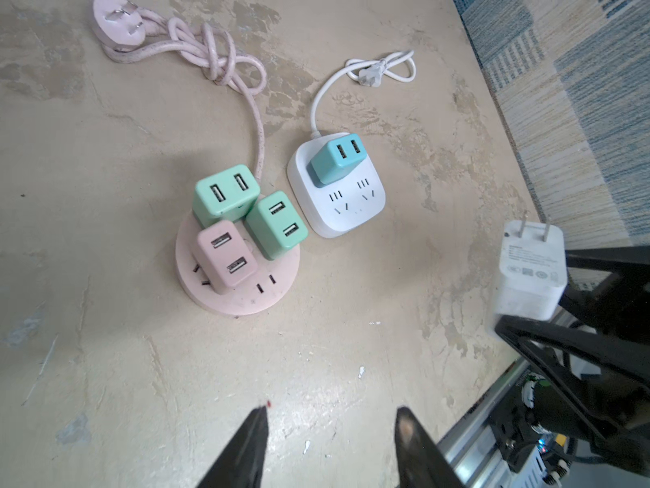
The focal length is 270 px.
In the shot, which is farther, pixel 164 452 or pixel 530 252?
pixel 164 452

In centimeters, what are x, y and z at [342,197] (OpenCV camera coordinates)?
(1.9, -4.7, 28.9)

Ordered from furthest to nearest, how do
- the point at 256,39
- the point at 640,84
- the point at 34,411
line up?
the point at 640,84 → the point at 256,39 → the point at 34,411

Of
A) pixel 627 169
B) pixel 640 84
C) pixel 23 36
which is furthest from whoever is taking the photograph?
pixel 627 169

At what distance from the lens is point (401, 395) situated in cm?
30.5

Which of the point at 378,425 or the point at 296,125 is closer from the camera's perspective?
the point at 378,425

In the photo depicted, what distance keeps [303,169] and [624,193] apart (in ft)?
1.963

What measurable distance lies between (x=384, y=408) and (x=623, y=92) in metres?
0.624

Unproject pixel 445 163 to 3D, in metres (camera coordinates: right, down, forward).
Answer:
(0.199, -0.124, 0.440)

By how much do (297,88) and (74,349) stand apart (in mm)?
314

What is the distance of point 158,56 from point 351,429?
38.6 centimetres

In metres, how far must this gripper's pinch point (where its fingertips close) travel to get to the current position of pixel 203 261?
0.127

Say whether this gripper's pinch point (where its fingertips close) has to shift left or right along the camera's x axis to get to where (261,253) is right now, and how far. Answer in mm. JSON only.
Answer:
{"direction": "left", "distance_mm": 56}

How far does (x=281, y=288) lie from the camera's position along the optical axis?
23.8cm

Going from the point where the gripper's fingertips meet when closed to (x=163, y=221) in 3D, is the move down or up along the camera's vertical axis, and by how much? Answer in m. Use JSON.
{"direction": "up", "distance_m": 0.067}

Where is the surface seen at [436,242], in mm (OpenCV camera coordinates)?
(161, -3, 388)

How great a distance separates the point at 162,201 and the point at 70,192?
0.195ft

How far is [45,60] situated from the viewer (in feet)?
0.723

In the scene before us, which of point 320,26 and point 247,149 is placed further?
point 320,26

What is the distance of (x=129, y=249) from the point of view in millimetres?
220

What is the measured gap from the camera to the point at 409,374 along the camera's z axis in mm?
316

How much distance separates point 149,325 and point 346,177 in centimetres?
21.8

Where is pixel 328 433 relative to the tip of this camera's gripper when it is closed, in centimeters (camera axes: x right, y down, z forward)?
(0.2, 11.7, 16.5)

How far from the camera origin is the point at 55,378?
7.35 inches

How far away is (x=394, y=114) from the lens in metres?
0.406

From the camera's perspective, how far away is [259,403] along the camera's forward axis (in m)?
0.239

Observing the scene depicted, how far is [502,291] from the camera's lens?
156 mm
